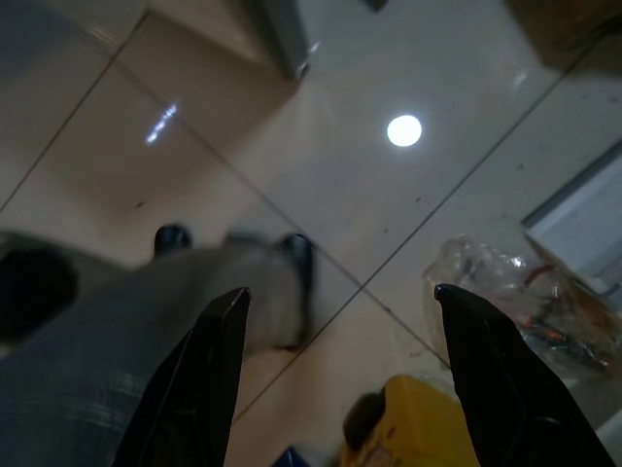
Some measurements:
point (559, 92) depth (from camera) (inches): 23.0
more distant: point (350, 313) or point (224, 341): point (350, 313)
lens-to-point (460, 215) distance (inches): 24.0
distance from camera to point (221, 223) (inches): 26.0
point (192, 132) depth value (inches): 25.6
